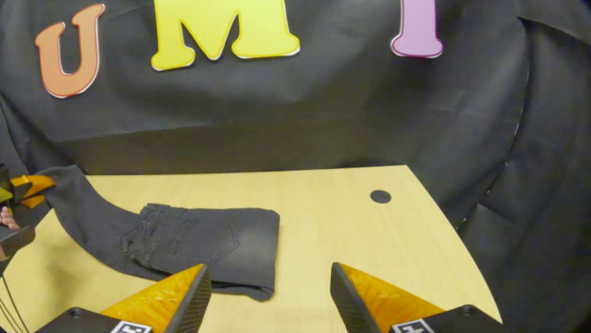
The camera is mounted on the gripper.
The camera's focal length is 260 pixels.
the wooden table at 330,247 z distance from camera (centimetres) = 46
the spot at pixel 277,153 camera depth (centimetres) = 67
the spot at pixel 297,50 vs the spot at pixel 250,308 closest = spot at pixel 250,308
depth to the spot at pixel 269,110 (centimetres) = 59
